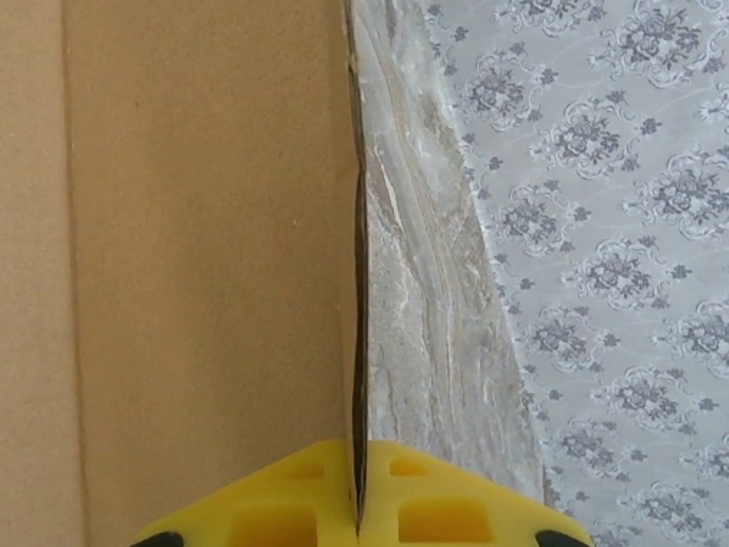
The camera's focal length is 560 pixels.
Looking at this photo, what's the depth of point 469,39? Approximately 47.7 centimetres.
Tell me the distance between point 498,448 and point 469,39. It comes to 35.4 centimetres.
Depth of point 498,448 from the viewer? About 49.6 centimetres from the camera.
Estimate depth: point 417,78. It's 45.3 centimetres away.
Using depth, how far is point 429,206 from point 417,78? Estimated: 10.5 centimetres.
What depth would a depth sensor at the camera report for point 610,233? Approximately 46.4 centimetres.
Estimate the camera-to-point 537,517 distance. 6.7 centimetres from the camera.
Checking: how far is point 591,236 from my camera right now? Around 47.5 centimetres.
